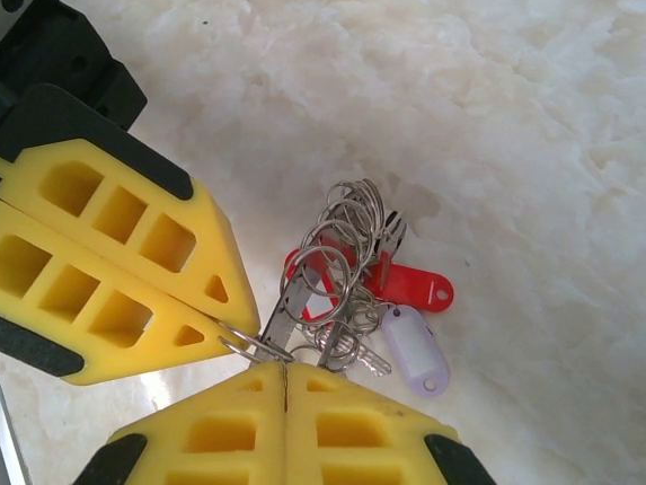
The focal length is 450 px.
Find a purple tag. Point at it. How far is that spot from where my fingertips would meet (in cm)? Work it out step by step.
Where the fingertips would meet: pixel (288, 386), depth ≈ 9.3 cm
Purple tag: pixel (418, 358), depth ≈ 22.1 cm
Ahead = object depth − fingertip depth = 22.1 − 9.3 = 12.8 cm
Right of the fingertips ≈ 6.6 cm
Down from the fingertips ≈ 3.4 cm
Total distance = √(ahead² + right² + down²) = √(12.8² + 6.6² + 3.4²) = 14.8 cm
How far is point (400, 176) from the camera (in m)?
0.28
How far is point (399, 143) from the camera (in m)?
0.29
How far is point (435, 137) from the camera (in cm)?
28.3
